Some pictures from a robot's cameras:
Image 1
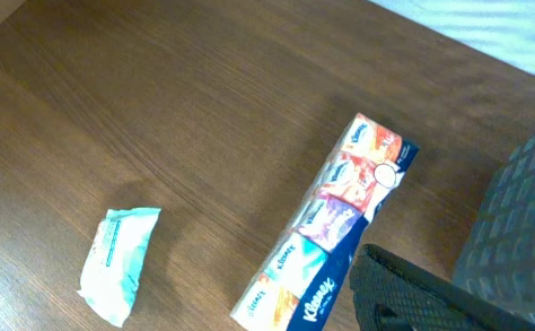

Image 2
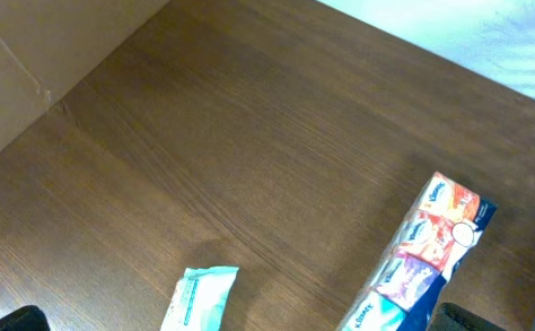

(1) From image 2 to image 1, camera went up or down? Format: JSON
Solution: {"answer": "down"}
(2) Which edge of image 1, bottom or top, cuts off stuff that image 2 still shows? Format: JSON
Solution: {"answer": "top"}
